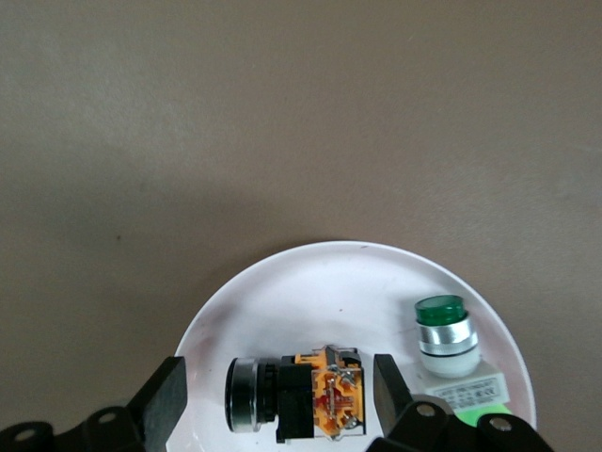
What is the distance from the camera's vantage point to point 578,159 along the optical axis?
0.623ft

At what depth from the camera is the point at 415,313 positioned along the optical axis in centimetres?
18.2

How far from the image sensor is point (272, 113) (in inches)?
7.75

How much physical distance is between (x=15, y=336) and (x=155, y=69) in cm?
17.2

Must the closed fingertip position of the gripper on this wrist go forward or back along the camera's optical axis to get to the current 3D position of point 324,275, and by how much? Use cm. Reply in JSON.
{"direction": "forward", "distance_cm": 3.2}

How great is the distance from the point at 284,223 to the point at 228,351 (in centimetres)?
7.7

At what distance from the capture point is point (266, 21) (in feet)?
0.637

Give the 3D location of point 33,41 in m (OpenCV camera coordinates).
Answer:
(-0.150, -0.104, 0.200)

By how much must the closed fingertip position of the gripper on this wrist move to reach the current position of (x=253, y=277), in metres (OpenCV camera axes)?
(-0.016, -0.038, 0.023)

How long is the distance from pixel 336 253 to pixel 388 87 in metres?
0.093

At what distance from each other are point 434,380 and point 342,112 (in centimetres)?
14.3

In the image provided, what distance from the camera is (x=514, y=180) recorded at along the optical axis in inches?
7.57

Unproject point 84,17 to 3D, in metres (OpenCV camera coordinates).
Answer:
(-0.121, -0.117, 0.198)

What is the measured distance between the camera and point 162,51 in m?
0.198

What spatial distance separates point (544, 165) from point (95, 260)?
25.1 centimetres

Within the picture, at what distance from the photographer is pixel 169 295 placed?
20.4 centimetres

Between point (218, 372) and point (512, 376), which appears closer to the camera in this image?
point (512, 376)

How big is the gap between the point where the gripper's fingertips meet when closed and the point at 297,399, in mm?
17

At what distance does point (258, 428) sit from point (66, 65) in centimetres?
21.7

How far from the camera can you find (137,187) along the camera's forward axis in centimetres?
20.2

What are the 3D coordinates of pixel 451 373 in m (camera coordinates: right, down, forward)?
(0.069, 0.067, 0.170)

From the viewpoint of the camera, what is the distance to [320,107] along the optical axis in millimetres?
196

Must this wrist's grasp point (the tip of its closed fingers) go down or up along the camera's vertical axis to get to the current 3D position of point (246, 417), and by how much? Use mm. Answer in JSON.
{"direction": "down", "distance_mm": 23}

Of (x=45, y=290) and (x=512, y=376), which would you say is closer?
(x=512, y=376)
